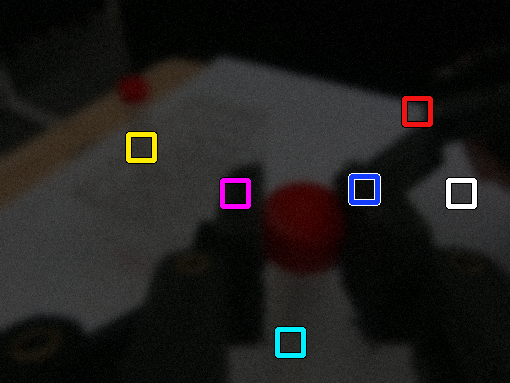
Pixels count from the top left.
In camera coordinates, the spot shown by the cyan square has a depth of 121 millimeters.
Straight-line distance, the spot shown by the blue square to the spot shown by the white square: 344 millimeters.
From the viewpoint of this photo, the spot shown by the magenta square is 90 millimeters away.
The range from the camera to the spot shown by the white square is 384 millimeters.
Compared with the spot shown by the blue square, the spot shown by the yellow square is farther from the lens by 231 millimeters.
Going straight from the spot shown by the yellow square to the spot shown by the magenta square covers 243 millimeters.
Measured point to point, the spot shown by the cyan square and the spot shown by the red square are 437 millimeters apart.
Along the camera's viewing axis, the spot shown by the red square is 492 millimeters out.
